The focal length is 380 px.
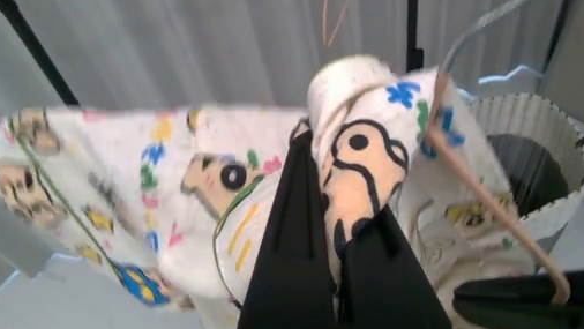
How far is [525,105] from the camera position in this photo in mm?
1143

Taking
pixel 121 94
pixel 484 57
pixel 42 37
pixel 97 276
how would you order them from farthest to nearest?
pixel 484 57, pixel 97 276, pixel 121 94, pixel 42 37

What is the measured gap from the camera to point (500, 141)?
4.005 ft

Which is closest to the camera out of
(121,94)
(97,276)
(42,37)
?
(42,37)

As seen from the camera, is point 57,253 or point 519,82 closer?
point 57,253

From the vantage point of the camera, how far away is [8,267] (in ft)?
4.867

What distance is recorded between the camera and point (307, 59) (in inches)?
55.54

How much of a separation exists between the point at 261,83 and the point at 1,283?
1.322 metres

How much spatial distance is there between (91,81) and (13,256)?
0.815m

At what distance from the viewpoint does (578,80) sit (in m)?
1.560

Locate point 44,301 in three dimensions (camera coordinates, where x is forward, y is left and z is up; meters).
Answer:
(1.419, 0.943, -0.523)

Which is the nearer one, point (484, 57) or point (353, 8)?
point (353, 8)

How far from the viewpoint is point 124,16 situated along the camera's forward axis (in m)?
1.106

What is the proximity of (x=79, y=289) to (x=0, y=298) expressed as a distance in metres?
0.328

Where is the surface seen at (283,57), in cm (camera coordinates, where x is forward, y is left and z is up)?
(137.6, 3.2, 39.7)

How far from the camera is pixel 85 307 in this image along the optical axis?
4.518ft

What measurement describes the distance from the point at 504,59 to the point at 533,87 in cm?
19.5

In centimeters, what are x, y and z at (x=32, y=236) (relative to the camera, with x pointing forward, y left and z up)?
(145.4, 101.6, -28.1)

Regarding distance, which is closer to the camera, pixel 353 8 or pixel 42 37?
pixel 42 37

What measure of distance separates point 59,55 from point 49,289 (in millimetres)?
924

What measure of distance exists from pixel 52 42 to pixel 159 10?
1.059ft

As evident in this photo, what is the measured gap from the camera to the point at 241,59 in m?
1.327

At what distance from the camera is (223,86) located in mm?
1362
